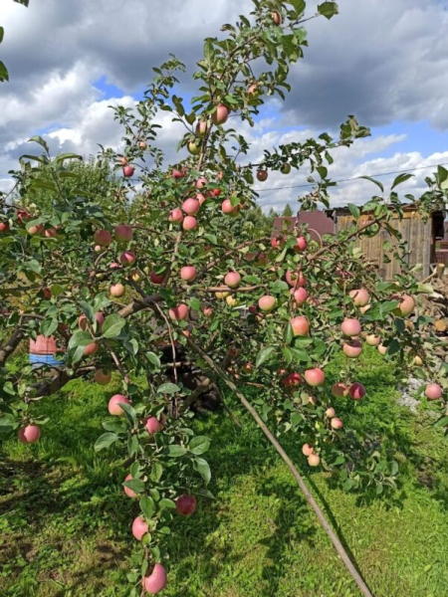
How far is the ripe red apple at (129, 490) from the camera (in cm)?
118.2
